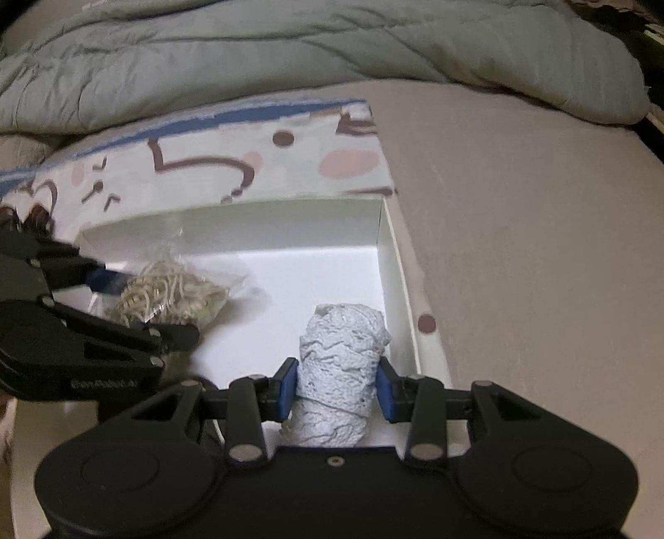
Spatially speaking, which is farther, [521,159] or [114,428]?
[521,159]

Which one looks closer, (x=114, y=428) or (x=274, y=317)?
(x=114, y=428)

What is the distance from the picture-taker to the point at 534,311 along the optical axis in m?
0.23

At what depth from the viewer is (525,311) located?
230mm

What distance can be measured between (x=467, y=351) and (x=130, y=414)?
21.5cm

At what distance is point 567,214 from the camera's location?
29.7 centimetres

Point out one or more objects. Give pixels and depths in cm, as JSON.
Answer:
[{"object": "rumpled grey-green duvet", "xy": [291, 53], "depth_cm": 41.0}]

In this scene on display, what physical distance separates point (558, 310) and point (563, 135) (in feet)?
1.37

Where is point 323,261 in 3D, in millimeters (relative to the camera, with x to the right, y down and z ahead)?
(-12, -21, 238)

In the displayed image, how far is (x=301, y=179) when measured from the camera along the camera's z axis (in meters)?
0.30

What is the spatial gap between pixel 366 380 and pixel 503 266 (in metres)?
0.20

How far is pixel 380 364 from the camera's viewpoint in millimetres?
127

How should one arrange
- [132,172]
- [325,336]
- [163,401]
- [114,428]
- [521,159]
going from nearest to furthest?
1. [114,428]
2. [163,401]
3. [325,336]
4. [132,172]
5. [521,159]

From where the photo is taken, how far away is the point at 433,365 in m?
0.17

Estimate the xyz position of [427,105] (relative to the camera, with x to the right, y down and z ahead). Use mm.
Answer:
(143, -294, 420)

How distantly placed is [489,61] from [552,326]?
0.51 meters

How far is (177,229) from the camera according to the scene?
0.22 meters

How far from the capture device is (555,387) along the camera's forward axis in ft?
0.63
